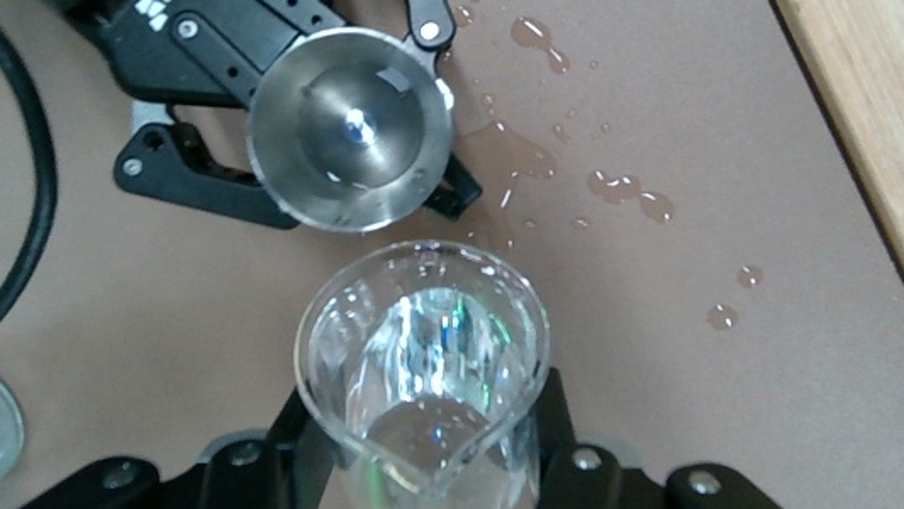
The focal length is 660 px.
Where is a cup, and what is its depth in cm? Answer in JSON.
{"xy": [424, 343], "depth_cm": 14.7}
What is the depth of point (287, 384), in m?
0.318
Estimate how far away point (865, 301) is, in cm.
28.2
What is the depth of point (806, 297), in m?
0.284
